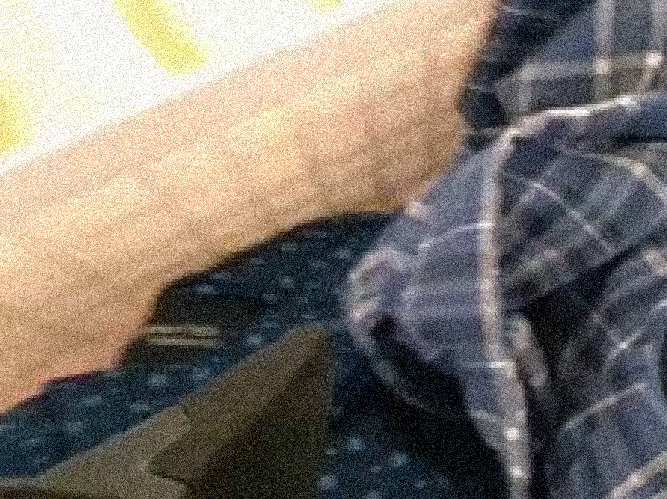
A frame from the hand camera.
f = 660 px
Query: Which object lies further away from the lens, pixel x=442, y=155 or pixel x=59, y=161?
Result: pixel x=442, y=155
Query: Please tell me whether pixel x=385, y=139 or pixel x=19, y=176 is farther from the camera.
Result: pixel x=385, y=139
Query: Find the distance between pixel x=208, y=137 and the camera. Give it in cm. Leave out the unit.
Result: 22.4
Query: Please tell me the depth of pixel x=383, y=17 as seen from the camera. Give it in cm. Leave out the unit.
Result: 20.9
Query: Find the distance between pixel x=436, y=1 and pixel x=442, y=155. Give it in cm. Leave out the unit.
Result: 9.1
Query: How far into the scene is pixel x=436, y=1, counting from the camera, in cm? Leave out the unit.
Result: 21.3
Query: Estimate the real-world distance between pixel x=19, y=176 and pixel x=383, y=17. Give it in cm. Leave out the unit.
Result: 11.9
